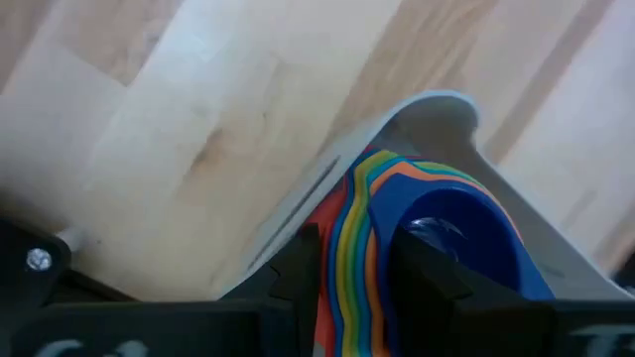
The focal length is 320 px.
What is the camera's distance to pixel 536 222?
0.201m

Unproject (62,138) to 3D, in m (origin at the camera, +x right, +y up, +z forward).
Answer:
(-0.131, 0.022, 0.161)

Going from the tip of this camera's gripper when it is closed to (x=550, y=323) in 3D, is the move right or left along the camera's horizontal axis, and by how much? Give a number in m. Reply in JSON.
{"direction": "right", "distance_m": 0.016}

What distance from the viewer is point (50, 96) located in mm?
156

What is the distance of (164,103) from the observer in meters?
0.165

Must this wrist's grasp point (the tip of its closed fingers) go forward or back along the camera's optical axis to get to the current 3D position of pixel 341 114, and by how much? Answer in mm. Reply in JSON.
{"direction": "forward", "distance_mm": 73}

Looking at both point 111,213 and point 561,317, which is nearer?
point 561,317

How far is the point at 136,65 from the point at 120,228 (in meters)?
0.087

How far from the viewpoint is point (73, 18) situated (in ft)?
0.495

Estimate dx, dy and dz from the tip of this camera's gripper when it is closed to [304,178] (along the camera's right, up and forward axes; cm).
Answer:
(-2.0, 2.1, 7.6)

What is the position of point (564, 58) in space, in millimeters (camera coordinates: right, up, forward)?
(153, 78, 199)

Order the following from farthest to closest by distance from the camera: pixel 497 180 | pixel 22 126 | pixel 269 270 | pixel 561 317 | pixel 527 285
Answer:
pixel 497 180 > pixel 22 126 > pixel 527 285 > pixel 269 270 > pixel 561 317

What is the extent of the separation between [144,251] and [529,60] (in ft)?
0.835

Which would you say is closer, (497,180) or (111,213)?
(111,213)

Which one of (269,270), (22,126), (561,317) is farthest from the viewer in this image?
(22,126)

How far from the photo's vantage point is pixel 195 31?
16.1 cm

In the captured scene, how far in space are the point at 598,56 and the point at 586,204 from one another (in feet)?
0.328

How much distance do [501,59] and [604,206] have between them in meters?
0.137

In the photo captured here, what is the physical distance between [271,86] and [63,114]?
0.341 ft

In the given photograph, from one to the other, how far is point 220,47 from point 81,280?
0.477ft

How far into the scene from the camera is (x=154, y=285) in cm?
18.5

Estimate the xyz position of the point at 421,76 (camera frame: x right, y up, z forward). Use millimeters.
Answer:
(58, 61, 186)

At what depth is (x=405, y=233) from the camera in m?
0.096

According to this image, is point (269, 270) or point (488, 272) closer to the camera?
point (269, 270)

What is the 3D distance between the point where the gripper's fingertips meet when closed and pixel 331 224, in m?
0.018

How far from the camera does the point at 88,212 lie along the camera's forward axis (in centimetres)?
17.0

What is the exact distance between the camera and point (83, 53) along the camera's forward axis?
0.154 meters
